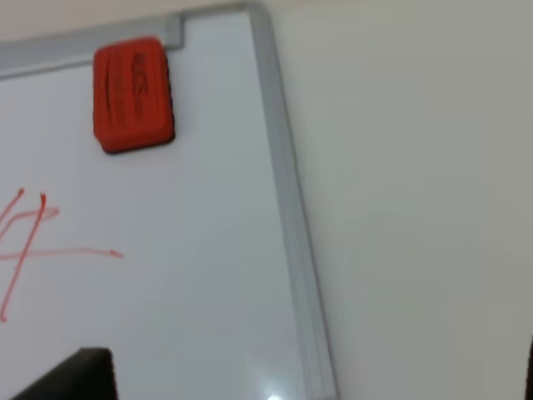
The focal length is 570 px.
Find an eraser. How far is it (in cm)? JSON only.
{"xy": [133, 92], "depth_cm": 44.6}
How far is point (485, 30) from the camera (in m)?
0.470
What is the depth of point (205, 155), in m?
0.431
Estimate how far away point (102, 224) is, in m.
0.410
